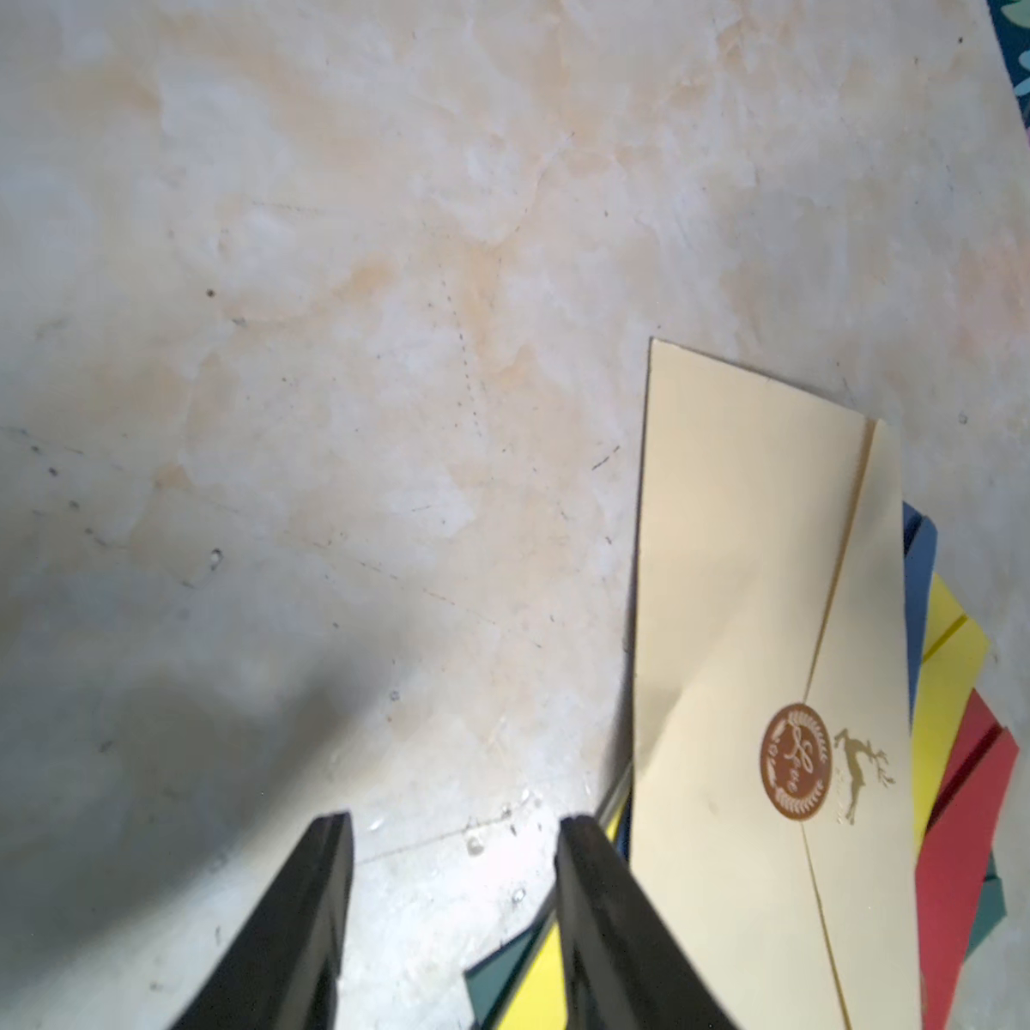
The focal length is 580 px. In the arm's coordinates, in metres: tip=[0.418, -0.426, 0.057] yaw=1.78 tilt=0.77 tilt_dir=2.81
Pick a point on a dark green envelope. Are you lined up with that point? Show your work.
Dark green envelope: at (513, 968)
Going straight down, the gripper lands at: (389, 788)
Error right in the image ~ 0.032 m
Error up in the image ~ -0.042 m
Image right, in the arm's axes = (cos(yaw), sin(yaw)) = (cos(1.78), sin(1.78)) = (-0.208, 0.978)
Image up, in the arm's axes = (-sin(yaw), cos(yaw)) = (-0.978, -0.208)
Move = error right * image right + error up * image up = 0.032 * (-0.208, 0.978) + (-0.042) * (-0.978, -0.208) = (0.034, 0.040) m
New position = tip + move = (0.418, -0.426) + (0.034, 0.040) = (0.452, -0.386) m
Length of the move = sqrt(0.034**2 + 0.040**2) = 0.052 m
Lined up (within 0.02 m)? 0.052 >= 0.02, so no
